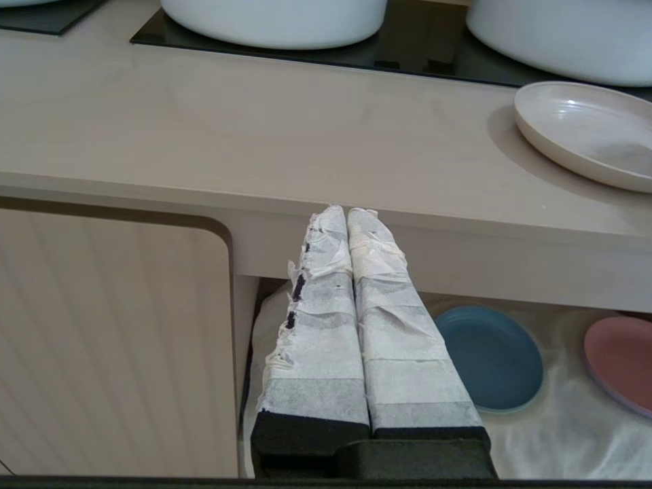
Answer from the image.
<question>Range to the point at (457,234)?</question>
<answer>about 37.3 centimeters</answer>
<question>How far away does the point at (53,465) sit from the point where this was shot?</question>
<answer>about 70.3 centimeters</answer>
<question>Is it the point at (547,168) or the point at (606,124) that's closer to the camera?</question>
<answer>the point at (547,168)</answer>
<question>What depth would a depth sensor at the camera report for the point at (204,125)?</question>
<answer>about 40.7 centimeters</answer>
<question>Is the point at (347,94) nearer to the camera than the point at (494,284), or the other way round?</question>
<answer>the point at (494,284)</answer>
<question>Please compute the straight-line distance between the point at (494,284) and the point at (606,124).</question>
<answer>about 25.5 centimeters</answer>
